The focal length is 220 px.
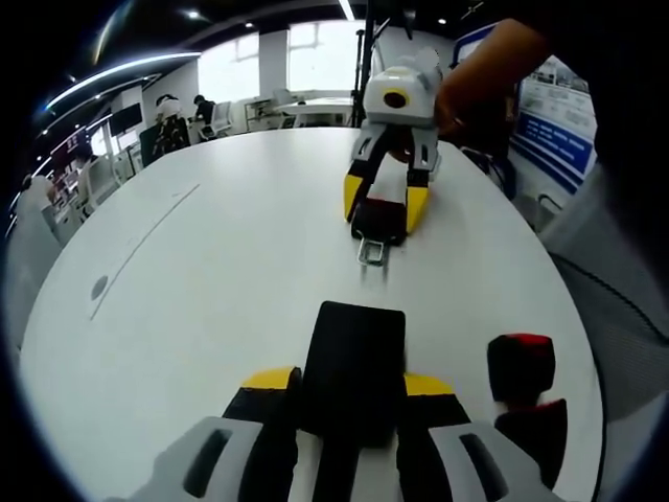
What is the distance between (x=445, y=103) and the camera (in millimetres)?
195

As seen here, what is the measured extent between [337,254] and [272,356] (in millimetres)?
105

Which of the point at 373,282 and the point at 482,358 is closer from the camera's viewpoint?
the point at 482,358

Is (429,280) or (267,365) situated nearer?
(267,365)

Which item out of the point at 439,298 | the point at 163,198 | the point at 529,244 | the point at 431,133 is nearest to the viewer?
the point at 439,298

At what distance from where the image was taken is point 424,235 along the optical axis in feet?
0.731

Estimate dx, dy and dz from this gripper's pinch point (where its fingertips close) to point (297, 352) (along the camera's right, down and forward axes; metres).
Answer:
(-0.035, -0.002, 0.021)

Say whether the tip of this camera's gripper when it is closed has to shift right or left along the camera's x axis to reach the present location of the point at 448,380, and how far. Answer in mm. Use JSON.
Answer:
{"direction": "right", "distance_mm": 66}

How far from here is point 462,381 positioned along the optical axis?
12.0cm

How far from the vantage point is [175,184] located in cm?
34.7

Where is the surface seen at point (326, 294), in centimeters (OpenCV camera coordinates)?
(-1.4, 2.1, 17.0)

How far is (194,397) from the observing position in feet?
0.344

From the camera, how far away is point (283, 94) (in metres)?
1.900

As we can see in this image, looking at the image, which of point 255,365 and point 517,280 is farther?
point 517,280

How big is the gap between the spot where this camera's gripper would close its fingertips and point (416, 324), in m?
0.063

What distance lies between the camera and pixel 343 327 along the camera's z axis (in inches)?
4.35

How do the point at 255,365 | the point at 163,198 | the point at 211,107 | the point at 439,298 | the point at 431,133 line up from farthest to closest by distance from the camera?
the point at 211,107, the point at 163,198, the point at 431,133, the point at 439,298, the point at 255,365

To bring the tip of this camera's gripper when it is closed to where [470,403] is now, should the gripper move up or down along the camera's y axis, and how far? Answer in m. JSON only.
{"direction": "down", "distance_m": 0.031}

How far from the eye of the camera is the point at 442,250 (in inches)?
8.19

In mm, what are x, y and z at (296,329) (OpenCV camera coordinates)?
(-34, 44, 148)

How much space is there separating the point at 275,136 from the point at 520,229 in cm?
64.4

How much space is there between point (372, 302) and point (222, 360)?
0.119 m

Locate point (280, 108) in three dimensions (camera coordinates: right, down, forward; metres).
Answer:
(-0.603, -1.499, 1.628)

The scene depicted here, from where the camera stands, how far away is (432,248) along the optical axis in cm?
21.0

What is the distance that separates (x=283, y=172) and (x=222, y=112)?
4193 mm

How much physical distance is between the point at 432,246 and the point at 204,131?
4.304m

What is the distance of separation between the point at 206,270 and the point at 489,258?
11.41 inches
